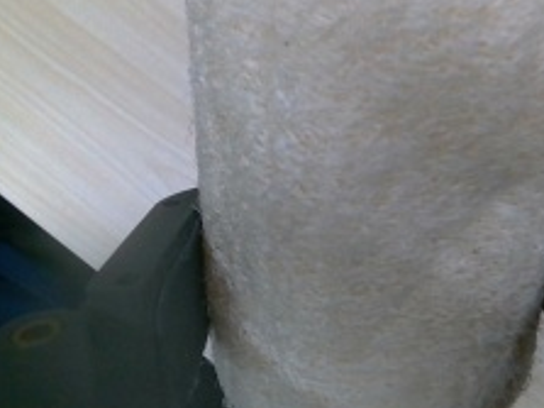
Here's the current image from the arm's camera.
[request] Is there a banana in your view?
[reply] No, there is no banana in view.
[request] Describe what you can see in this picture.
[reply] A pale, fuzzy, fibrous object fills much of the view beside a dark gripper finger, with a light wood-grain surface behind them.
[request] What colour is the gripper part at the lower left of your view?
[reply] Dark grey or black
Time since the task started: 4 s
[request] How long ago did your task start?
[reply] 4 seconds ago
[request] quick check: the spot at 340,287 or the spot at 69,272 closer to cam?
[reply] spot at 340,287
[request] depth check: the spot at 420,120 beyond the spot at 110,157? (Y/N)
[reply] N
